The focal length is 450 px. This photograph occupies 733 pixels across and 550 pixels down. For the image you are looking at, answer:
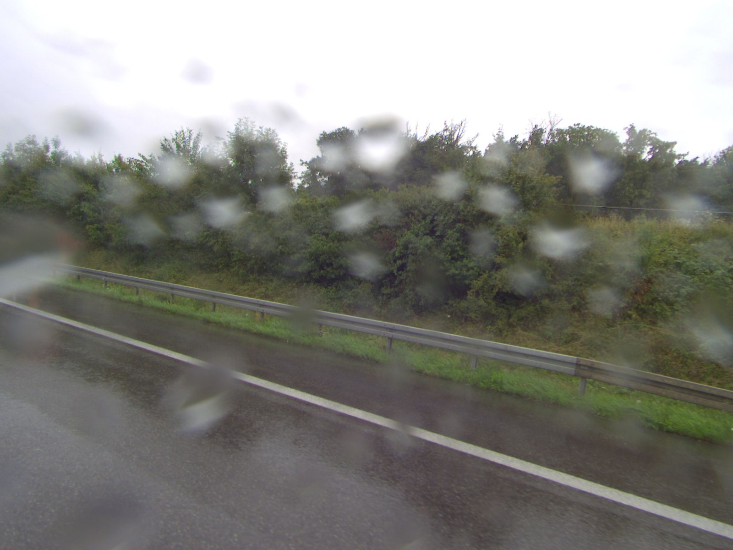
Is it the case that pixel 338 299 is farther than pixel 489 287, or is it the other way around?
pixel 338 299

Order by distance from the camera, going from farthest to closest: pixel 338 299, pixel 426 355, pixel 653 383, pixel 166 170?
1. pixel 166 170
2. pixel 338 299
3. pixel 426 355
4. pixel 653 383

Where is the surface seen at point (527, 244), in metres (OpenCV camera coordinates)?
(4.25, -0.77, 11.78)

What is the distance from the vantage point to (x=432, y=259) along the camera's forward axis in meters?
13.2

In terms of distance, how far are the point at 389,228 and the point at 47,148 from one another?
31.4 metres

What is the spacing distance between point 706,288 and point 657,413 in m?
5.79

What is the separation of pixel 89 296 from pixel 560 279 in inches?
612

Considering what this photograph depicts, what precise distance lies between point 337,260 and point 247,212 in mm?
4891

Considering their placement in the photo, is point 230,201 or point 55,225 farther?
point 55,225

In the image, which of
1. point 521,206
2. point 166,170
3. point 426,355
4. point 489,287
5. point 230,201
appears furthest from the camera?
point 166,170

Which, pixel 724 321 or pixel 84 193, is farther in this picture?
pixel 84 193

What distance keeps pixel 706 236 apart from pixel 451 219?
289 inches

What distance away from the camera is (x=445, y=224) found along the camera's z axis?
13.6 m

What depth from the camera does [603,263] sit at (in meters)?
12.1

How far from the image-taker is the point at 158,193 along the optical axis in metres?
21.6

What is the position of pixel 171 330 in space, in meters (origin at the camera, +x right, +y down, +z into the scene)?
(-6.00, 1.66, 14.12)

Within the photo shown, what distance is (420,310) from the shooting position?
44.2 feet

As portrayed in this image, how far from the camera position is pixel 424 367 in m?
8.98

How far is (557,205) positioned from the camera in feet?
41.7

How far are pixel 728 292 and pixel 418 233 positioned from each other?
816 centimetres

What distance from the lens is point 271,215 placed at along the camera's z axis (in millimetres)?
17845

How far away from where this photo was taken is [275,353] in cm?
1135

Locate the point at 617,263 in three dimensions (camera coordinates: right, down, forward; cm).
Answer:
(694, -30, 1222)
